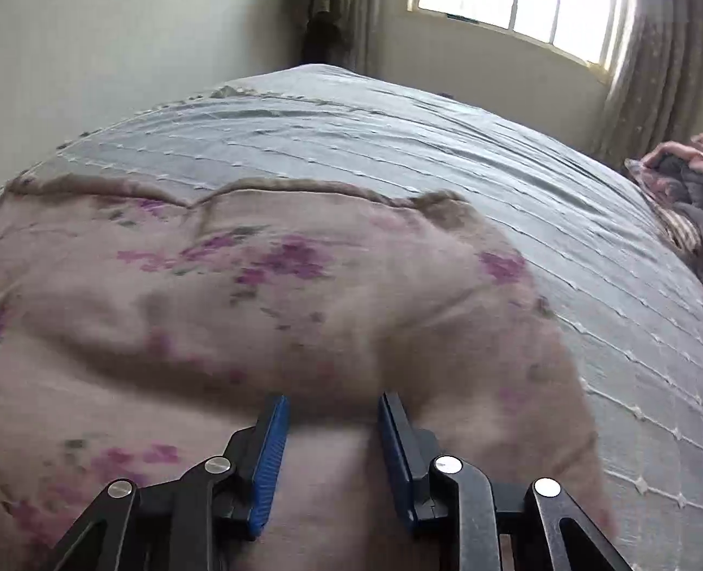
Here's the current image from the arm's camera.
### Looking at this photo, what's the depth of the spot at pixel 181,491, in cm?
5.8

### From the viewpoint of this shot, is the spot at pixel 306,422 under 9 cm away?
no

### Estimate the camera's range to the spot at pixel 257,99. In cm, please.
73.5

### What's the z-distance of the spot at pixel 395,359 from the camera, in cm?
13.6

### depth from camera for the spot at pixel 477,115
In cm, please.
96.2

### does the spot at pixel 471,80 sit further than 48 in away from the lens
yes

